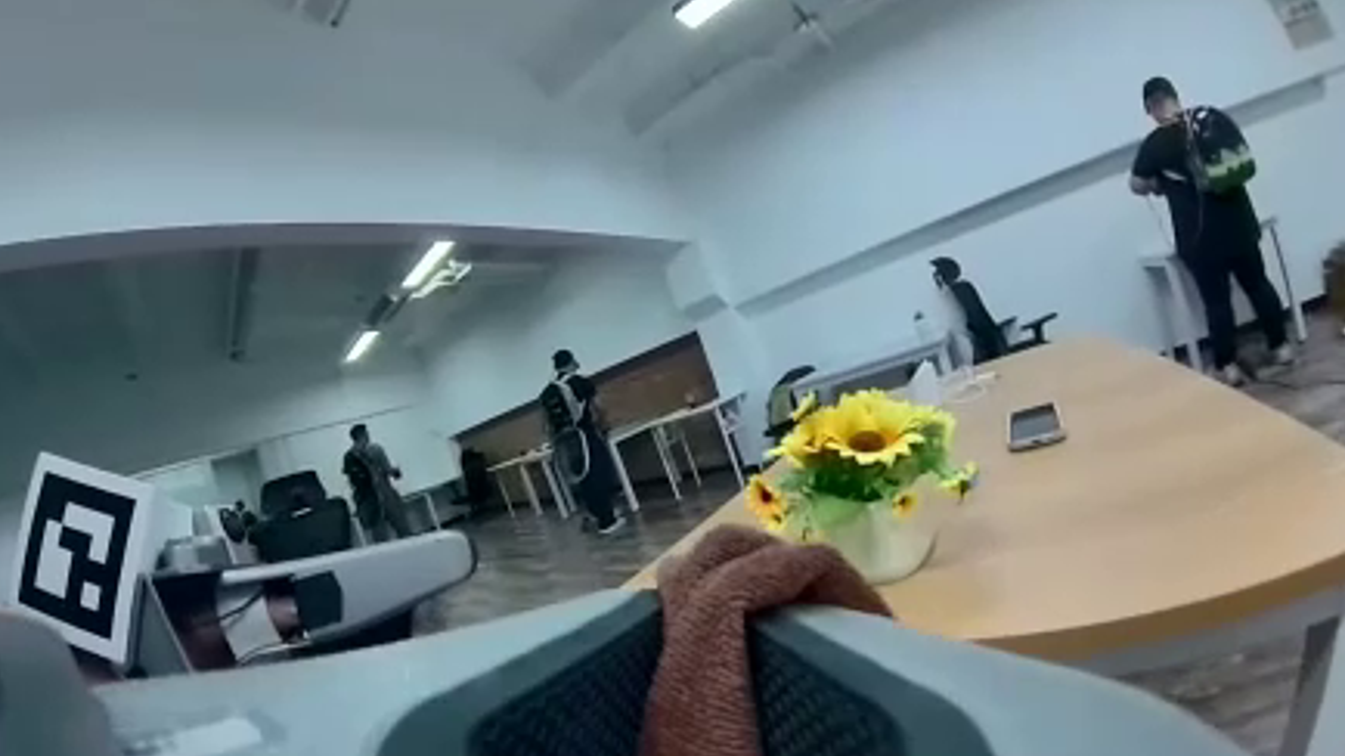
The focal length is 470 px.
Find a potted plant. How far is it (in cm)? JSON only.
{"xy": [856, 469], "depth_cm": 38.2}
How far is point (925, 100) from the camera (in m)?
2.868
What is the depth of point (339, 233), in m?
1.779
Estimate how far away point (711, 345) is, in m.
4.102
